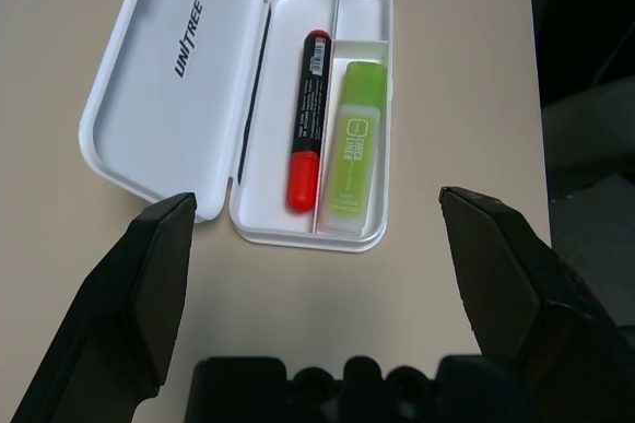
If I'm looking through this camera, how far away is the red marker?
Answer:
Its depth is about 24.3 centimeters.
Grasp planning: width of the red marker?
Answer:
1.6 centimeters, roughly.
